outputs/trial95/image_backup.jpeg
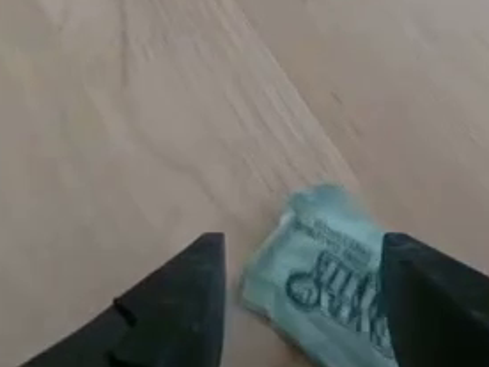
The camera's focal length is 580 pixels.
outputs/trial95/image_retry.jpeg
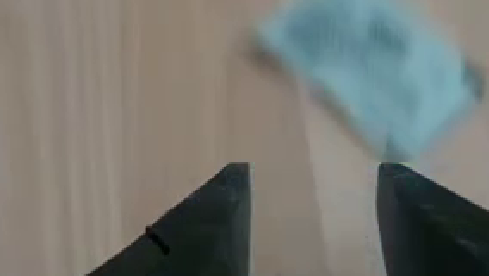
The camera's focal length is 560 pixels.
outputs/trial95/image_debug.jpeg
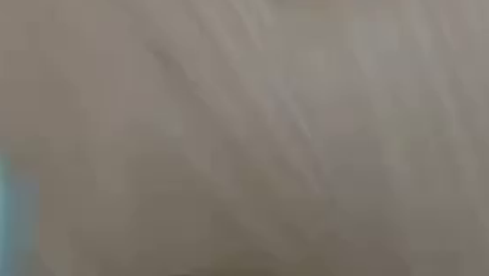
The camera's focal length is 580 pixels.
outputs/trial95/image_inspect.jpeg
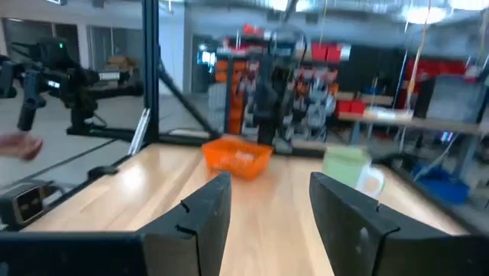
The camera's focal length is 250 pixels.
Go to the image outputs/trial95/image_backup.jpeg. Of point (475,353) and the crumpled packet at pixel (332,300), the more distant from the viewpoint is the crumpled packet at pixel (332,300).
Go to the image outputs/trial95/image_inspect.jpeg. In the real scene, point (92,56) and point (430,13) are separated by 5693 mm, point to point.
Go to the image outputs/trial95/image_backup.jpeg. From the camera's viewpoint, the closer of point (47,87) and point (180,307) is point (180,307).
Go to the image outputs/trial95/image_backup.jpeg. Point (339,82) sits 146 mm from the camera.
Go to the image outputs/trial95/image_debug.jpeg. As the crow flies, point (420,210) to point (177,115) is 51 mm.
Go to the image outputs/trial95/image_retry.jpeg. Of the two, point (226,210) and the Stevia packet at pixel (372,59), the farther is the Stevia packet at pixel (372,59).
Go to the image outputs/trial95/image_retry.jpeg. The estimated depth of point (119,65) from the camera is 153 mm.
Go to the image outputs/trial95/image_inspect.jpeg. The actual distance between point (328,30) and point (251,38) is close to 1352 mm.
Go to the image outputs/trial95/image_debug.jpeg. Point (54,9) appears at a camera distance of 119 mm.
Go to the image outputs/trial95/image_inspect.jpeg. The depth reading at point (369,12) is 3905 mm.
